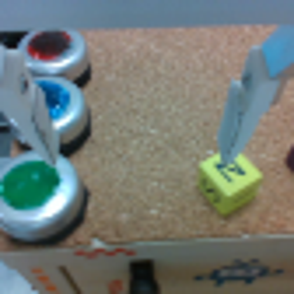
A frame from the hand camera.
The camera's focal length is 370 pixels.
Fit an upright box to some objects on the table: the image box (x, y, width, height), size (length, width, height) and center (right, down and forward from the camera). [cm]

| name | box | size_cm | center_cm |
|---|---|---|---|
| yellow cube | [200, 154, 62, 63] | [3.8, 3.6, 3.5] | [6.5, 2.9, 29.5] |

